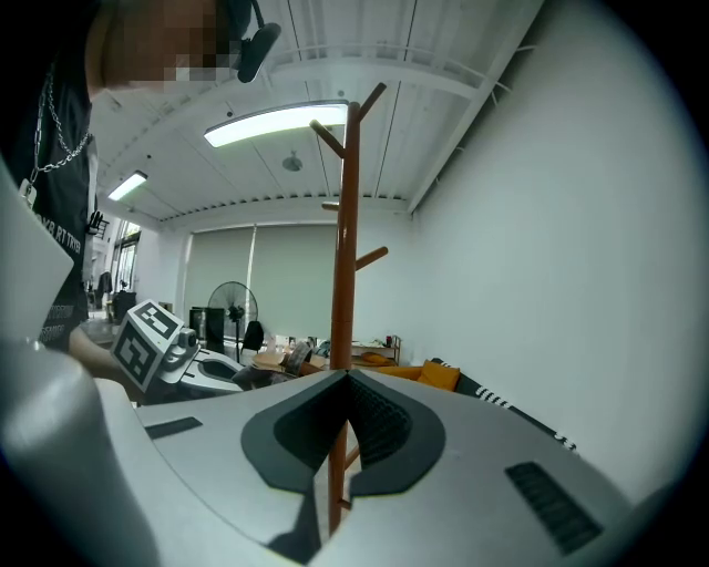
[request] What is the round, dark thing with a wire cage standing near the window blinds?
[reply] An electric fan
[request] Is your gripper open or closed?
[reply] It is closed around the brown wooden pole.
[request] Which is nearer to us in this shot, the surface at <424, 218> or the surface at <264, 257>?
[reply] the surface at <424, 218>
[request] Please determine whether the spot at <349, 256> is closer to the camera than the surface at <390, 364>.
[reply] yes
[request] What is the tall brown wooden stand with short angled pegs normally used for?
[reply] Hanging coats and hats
